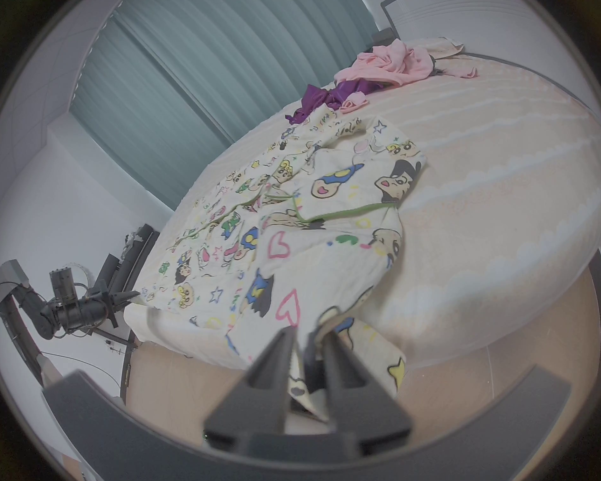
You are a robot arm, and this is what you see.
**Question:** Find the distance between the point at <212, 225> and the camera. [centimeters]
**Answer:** 30.8 cm

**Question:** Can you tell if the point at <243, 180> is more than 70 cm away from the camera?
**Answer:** no

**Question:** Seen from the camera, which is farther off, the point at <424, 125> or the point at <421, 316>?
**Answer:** the point at <424, 125>

